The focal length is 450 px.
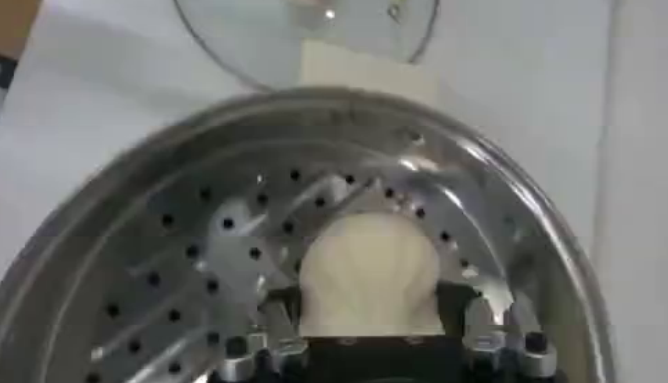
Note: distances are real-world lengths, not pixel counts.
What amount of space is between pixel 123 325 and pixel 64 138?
22.7 centimetres

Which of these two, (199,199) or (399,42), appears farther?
(399,42)

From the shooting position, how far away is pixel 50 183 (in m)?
0.387

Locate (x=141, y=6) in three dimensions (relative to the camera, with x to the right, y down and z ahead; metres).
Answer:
(-0.181, -0.174, 0.426)

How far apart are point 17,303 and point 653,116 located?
0.559 meters

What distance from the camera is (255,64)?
0.435m

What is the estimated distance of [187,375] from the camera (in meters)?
0.245

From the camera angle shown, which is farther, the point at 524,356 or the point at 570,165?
the point at 570,165

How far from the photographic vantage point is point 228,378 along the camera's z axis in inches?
4.80

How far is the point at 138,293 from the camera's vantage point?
0.808 feet

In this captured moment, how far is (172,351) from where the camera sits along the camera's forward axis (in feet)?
0.806

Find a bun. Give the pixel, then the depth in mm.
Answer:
[363, 277], 184 mm

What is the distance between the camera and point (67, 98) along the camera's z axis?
0.400m

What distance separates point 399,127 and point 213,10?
0.289 m

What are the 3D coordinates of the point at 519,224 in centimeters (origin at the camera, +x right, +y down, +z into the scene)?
(10.4, 1.8, 24.8)

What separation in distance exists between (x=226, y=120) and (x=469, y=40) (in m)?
0.377

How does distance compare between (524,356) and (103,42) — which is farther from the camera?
(103,42)

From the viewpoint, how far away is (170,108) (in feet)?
1.369
